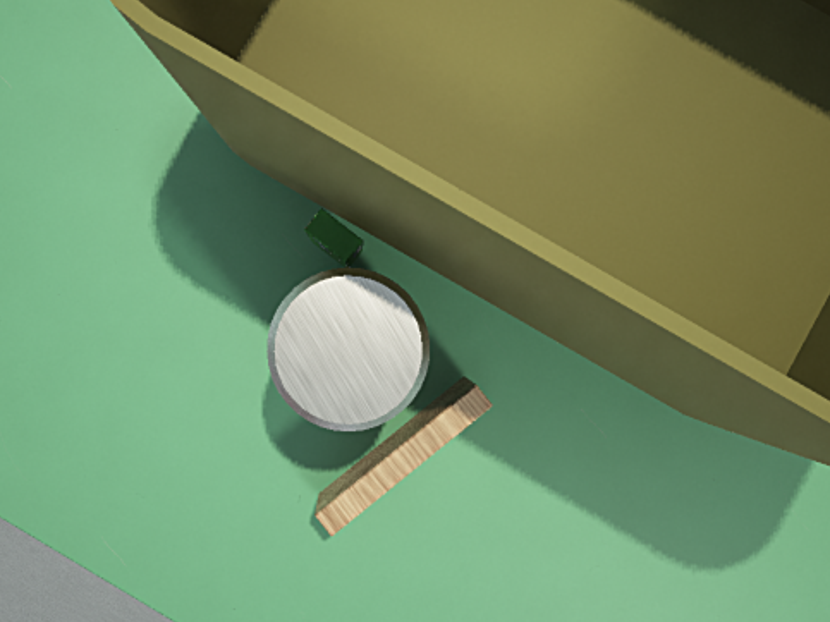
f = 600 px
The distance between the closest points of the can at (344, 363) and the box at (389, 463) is 2.7 cm.
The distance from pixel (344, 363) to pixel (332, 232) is 7.4 cm.
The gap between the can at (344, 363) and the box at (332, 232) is 0.4 cm.
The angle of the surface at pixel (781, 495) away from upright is 90°.
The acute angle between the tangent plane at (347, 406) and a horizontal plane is 0°.
